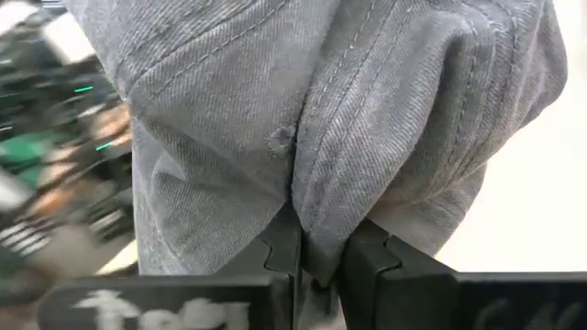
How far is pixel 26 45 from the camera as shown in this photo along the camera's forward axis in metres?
1.810

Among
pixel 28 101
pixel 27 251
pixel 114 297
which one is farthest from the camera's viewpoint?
pixel 28 101

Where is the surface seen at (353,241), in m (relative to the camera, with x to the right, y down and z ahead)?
(0.016, 0.020, 0.075)

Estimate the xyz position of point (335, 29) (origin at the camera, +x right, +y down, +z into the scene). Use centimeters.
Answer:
(1.2, -3.6, 8.1)

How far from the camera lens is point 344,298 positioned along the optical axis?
86mm

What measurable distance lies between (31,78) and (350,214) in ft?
7.895

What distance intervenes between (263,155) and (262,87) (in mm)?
19

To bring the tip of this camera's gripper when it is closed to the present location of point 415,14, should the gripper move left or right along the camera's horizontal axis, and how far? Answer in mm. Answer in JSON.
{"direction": "right", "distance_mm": 22}

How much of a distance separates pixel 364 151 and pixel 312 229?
0.024 meters

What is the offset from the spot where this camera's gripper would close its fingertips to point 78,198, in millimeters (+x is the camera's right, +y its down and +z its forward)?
(-1036, 150, 1307)

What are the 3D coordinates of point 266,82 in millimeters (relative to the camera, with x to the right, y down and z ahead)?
(-7, -23, 83)

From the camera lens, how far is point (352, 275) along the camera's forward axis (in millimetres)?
77

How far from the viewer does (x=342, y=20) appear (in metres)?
0.080

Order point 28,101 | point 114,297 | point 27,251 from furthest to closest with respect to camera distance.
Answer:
1. point 28,101
2. point 27,251
3. point 114,297

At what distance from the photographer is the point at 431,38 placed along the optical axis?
0.243ft

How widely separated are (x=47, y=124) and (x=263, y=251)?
226.7 centimetres

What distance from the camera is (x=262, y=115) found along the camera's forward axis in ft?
0.278

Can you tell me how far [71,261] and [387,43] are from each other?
1737 mm

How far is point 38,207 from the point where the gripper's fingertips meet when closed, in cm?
174.5

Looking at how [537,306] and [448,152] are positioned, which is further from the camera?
[448,152]

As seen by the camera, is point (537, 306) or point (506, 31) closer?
point (537, 306)

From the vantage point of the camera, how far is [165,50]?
0.079 meters

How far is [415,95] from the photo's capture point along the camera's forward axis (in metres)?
0.076

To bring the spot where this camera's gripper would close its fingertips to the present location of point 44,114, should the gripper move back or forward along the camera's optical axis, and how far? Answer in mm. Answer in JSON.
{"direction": "forward", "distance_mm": 1661}

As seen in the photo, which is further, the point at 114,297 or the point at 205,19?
the point at 205,19

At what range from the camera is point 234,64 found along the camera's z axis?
0.261 feet

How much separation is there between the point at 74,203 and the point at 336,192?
1708 millimetres
